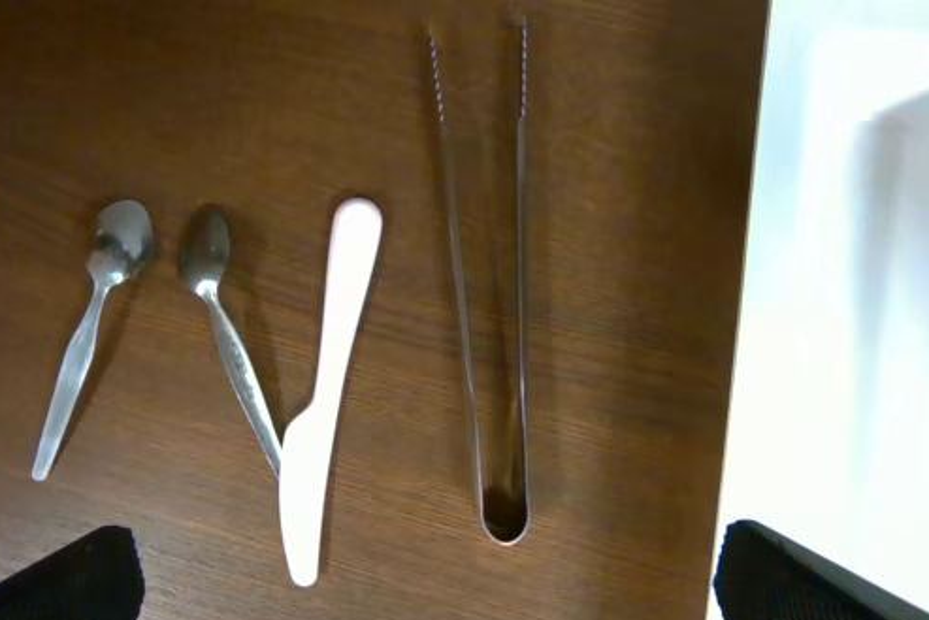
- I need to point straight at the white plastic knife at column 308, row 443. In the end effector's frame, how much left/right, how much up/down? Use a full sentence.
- It's 5.6 cm to the left and 9.2 cm down in the gripper's frame.
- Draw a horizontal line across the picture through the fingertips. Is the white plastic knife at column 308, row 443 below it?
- No.
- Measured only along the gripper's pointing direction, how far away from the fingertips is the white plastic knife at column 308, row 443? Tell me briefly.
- Close to 15.8 cm.
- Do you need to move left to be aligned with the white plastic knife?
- Yes.
